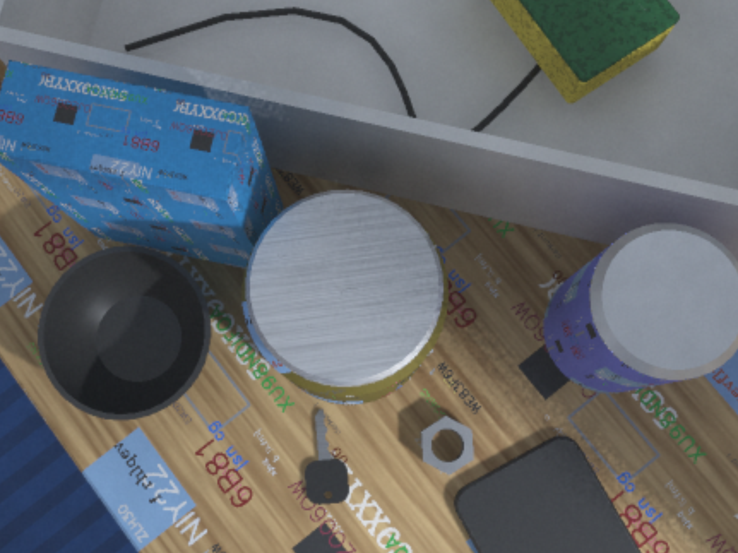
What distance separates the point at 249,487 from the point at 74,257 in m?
0.158

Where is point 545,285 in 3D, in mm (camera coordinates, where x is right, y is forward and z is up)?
(94, 553, -4)

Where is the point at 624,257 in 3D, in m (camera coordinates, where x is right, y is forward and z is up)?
(0.106, 0.431, 0.008)

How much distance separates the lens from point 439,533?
53.2 centimetres

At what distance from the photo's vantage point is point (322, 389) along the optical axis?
0.432m

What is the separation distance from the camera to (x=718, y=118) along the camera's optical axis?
56.5 centimetres

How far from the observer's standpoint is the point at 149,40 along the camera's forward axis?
567 mm

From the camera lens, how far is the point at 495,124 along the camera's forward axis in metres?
0.564

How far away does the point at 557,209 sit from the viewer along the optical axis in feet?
1.673

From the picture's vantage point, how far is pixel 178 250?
1.772ft

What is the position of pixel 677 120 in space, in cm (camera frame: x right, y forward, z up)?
(16.8, 56.4, 8.5)

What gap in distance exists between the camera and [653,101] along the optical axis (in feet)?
1.857

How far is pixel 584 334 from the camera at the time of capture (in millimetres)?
454
